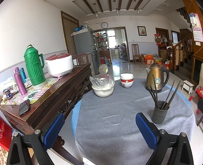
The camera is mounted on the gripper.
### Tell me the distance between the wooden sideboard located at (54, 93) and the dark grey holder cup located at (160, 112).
54.2 centimetres

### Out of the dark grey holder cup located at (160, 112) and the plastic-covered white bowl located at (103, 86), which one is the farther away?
the plastic-covered white bowl

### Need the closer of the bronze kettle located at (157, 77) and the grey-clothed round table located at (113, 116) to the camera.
the grey-clothed round table

